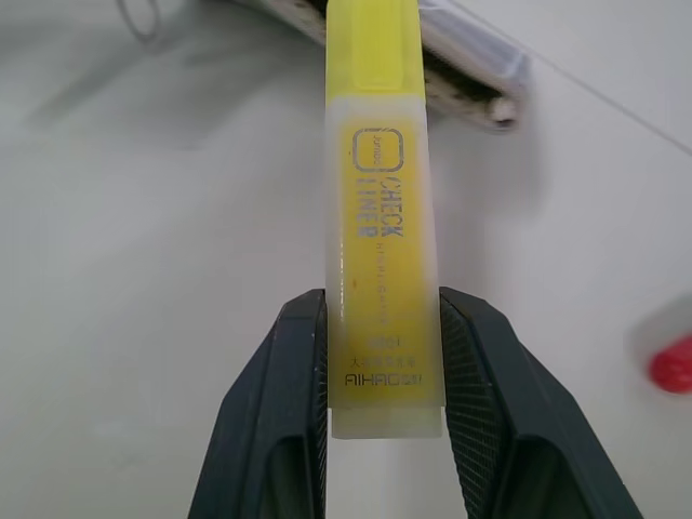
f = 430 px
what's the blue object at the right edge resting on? It's red, not blue, and it's on the white surface.
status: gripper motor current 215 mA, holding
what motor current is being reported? 215 mA
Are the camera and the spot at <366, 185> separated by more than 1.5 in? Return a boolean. true
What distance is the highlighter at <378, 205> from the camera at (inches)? 3.6 in
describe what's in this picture A black two-finger gripper holds a yellow highlighter over a white surface, with a blurry pouch-like item behind it and a small red object at the right.
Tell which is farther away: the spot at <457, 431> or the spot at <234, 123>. the spot at <234, 123>
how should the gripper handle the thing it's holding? Keep a gentle, steady grip on both sides of the body so the plastic doesn't slip or get crushed.
